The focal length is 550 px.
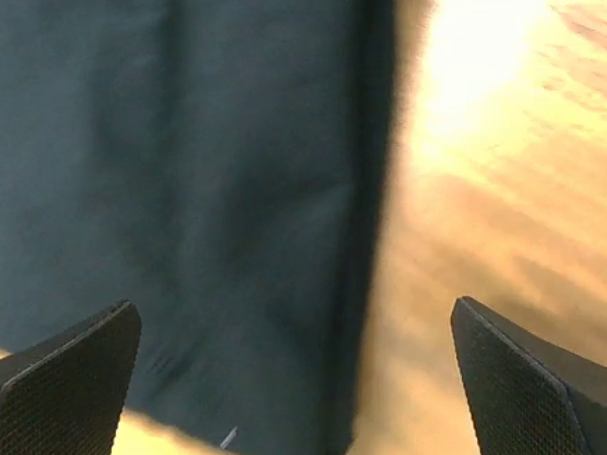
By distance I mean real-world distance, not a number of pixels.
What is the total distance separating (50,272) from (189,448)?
0.330ft

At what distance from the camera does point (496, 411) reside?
0.114 metres

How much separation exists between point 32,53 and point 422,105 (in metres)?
0.159

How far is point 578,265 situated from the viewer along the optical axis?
0.147m

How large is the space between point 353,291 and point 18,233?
168 mm

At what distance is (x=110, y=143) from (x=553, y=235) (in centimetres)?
16.0

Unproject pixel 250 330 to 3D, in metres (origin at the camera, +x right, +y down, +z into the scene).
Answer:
(-0.019, 0.037, 0.198)

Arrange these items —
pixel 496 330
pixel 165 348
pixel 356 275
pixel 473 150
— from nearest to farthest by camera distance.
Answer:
pixel 496 330
pixel 473 150
pixel 356 275
pixel 165 348

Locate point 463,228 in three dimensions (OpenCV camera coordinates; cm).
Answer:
(4.7, 0.0, 16.0)

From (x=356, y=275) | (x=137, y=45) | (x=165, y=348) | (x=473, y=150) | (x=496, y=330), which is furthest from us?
(x=165, y=348)

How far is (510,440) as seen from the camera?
10.5cm

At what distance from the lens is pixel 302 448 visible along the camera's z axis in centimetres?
19.6

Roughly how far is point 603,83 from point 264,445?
0.537 ft

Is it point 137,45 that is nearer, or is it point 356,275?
point 356,275

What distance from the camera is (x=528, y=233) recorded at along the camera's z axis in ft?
0.496

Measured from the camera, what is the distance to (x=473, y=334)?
131mm

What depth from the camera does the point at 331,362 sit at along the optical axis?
18.7 cm

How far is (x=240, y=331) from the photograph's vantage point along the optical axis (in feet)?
0.658

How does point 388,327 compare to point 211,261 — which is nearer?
point 388,327

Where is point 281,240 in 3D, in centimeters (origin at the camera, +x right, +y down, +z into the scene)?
(-0.7, 0.5, 18.5)

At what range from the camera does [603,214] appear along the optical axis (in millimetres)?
141

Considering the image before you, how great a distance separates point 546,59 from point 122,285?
0.583 ft

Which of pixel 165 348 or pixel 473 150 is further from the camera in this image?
pixel 165 348
